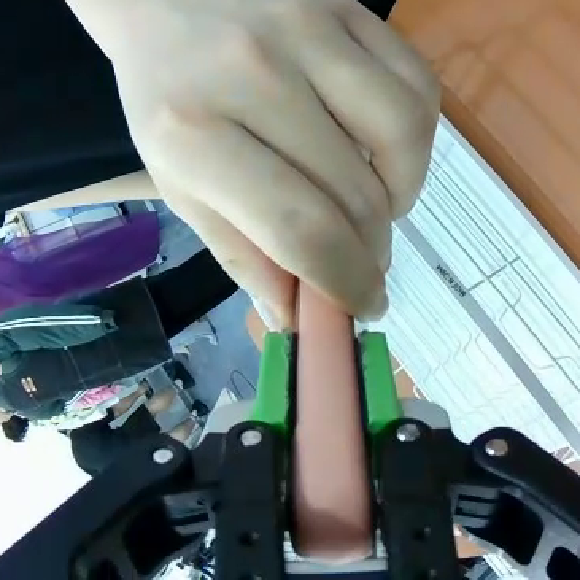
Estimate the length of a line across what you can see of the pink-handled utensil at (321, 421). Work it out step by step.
Real span ≈ 1.4 cm
Edges: (296, 421), (361, 421)
Span in pixels = 361 - 296 = 65 px
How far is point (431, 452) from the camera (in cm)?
10.0
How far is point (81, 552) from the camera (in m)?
0.074
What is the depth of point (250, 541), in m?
0.080
